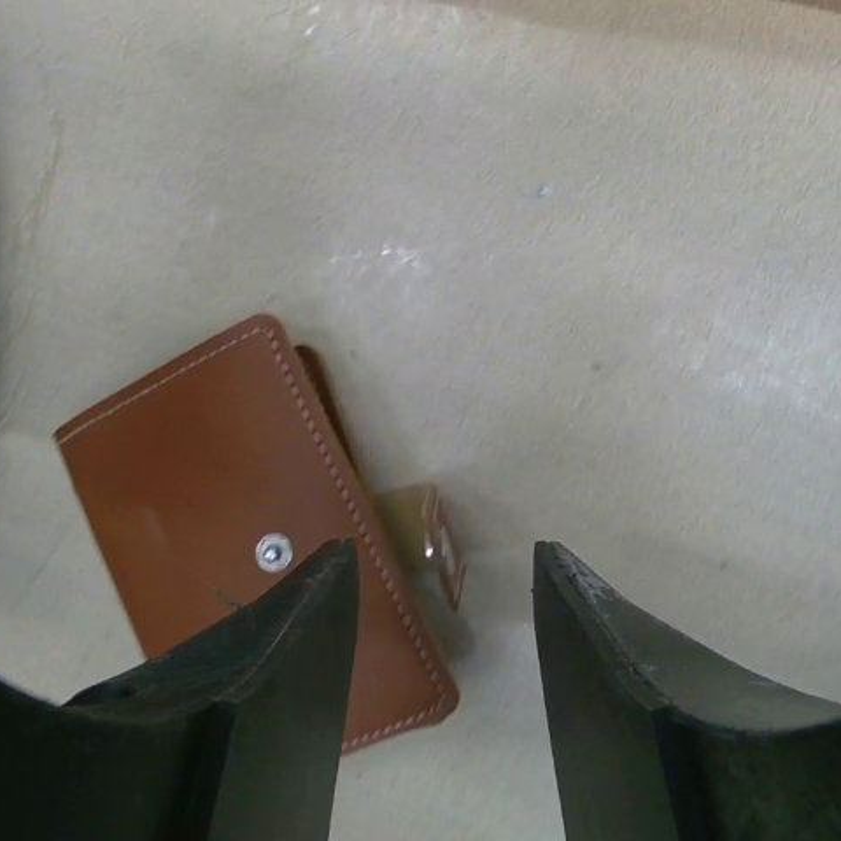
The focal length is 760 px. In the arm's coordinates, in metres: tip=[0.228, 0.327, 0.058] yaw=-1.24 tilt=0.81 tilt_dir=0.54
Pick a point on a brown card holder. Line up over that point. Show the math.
Brown card holder: pixel (205, 456)
Going straight down, the gripper lands at: (483, 530)
Gap right in the image ≈ -0.064 m
Gap up in the image ≈ 0.019 m
Image right, in the arm's axes = (cos(yaw), sin(yaw)) = (cos(-1.24), sin(-1.24)) = (0.325, -0.946)
Image up, in the arm's axes = (-sin(yaw), cos(yaw)) = (0.946, 0.325)
Move = gap right × image right + gap up × image up = -0.064 × (0.325, -0.946) + 0.019 × (0.946, 0.325) = (-0.003, 0.067) m
Goal = tip + move = (0.228, 0.327) + (-0.003, 0.067) = (0.225, 0.394) m
Distance to move = √((-0.003)² + 0.067²) = 0.067 m
Lined up before moving (within 0.02 m)? 0.067 ≥ 0.02, so no
